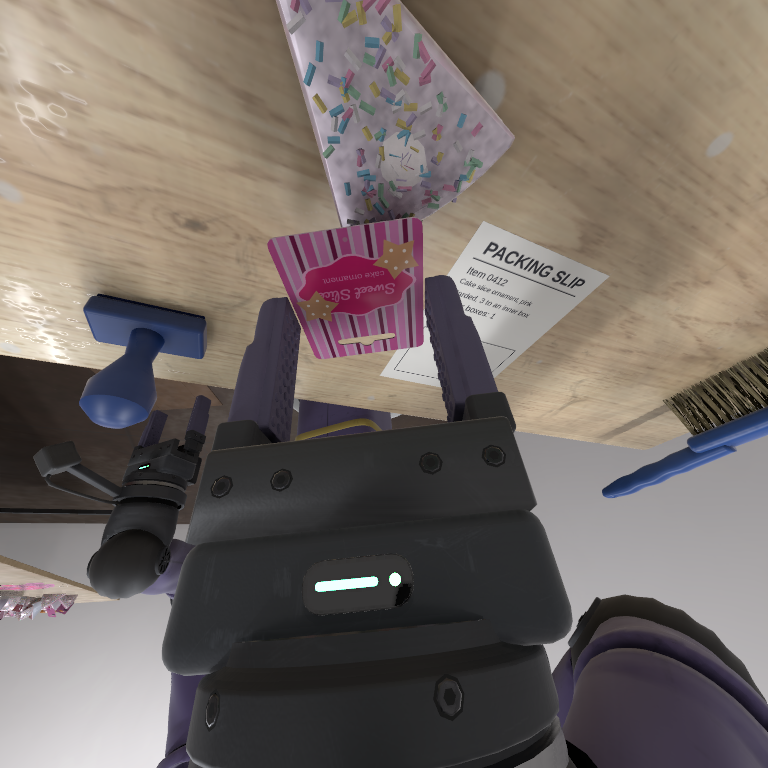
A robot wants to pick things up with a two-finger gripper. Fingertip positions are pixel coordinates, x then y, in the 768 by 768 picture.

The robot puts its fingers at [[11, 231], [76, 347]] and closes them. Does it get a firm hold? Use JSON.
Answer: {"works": false, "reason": "misses"}

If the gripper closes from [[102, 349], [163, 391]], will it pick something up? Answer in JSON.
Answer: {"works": true}

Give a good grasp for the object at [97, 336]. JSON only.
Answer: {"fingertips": [[63, 368], [194, 381]]}

